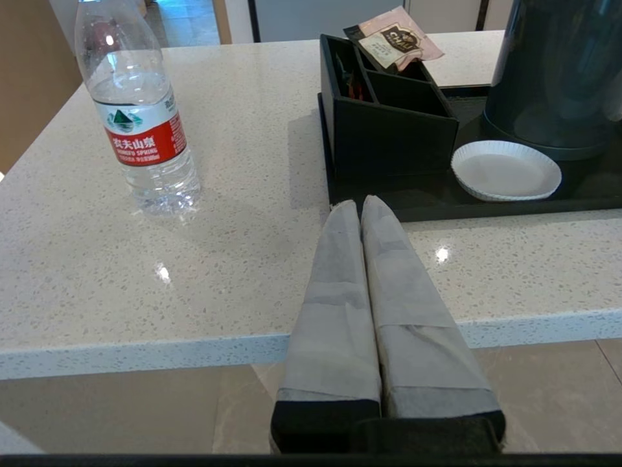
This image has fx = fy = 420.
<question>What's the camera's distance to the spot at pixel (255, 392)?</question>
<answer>It's about 46.7 in away.</answer>
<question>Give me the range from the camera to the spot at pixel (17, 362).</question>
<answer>I'd say 12.7 in.</answer>
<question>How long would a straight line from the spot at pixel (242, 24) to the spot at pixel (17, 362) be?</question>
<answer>Close to 69.0 in.</answer>
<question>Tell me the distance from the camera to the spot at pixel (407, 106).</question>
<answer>It's 18.3 in away.</answer>
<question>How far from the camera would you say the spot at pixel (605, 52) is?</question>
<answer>It's roughly 14.6 in from the lens.</answer>
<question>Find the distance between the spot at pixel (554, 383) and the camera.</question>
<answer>About 46.3 in.</answer>
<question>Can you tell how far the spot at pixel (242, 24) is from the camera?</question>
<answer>Somewhere near 70.1 in.</answer>
